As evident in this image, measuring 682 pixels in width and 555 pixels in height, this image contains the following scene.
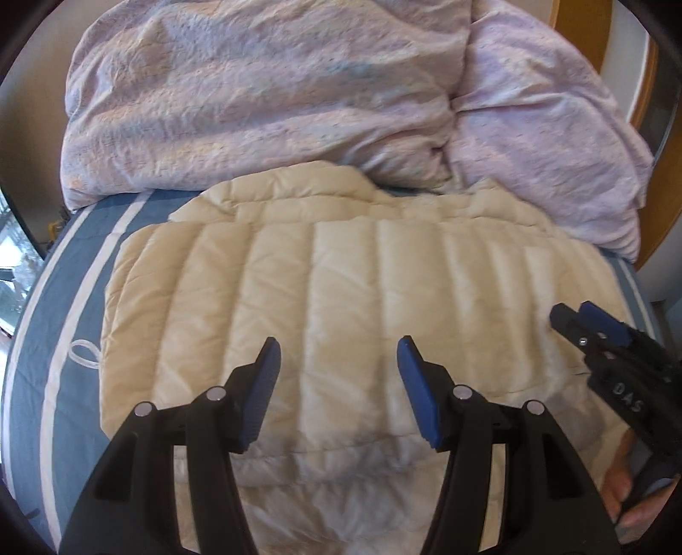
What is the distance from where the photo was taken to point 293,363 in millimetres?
147

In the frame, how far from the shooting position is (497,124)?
0.257 m

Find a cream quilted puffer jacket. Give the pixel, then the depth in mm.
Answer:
(341,282), 172 mm

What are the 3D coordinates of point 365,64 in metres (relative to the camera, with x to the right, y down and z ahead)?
(0.026, -0.223, 0.207)

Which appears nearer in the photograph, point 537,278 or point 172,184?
point 537,278

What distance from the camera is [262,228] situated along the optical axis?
201mm

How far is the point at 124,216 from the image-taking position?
256mm

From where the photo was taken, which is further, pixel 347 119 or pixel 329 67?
pixel 347 119

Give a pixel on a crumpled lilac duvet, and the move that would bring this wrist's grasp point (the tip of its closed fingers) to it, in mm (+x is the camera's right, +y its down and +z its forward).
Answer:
(264, 94), offset (-81, -234, 96)

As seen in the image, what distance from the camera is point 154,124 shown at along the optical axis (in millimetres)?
221

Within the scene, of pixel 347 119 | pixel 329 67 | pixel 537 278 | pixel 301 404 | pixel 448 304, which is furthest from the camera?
pixel 347 119

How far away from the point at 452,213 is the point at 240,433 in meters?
0.268

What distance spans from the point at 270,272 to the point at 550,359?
22.4 centimetres

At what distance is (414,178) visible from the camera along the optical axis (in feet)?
0.970

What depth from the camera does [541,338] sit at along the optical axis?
0.515ft

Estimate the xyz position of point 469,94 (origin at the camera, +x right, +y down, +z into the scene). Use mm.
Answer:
(174, -245, 255)

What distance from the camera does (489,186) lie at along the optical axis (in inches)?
10.98

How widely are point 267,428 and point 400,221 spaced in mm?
167

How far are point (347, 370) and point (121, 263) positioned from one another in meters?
0.183
